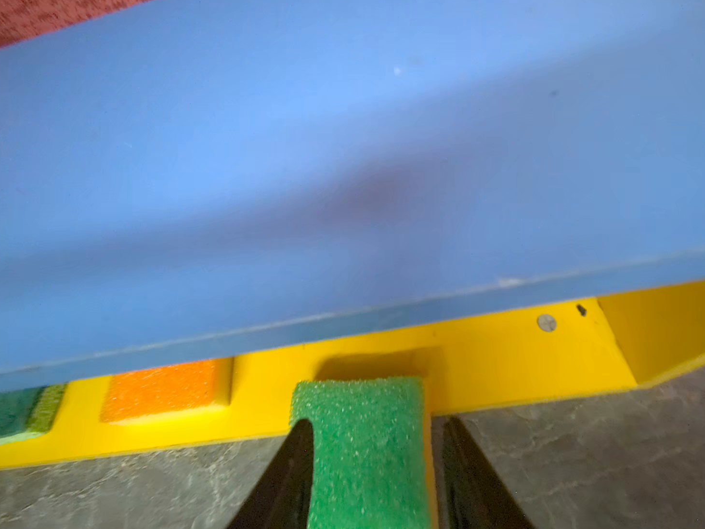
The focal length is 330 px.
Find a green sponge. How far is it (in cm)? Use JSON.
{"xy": [370, 500], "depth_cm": 14.3}
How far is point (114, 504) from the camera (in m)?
0.19
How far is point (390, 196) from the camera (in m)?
0.08
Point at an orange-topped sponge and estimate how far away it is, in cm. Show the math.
Position in the image: (168, 392)
Endpoints: (103, 403), (230, 382)
Size in the image = √((230 − 103)² + (403 − 382)²) = 129 px
Actual size ≈ 7.4 cm
Depth = focal length × actual size / size in the image = 330 × 7.4 / 129 = 18.9 cm
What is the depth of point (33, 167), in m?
0.12
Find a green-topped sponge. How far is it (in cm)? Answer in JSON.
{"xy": [7, 422], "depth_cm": 19.7}
